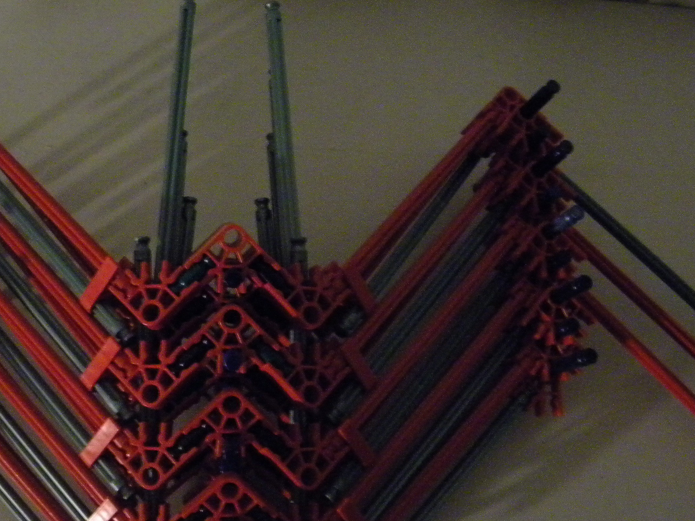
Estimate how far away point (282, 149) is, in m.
0.333
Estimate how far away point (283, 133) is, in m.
0.333
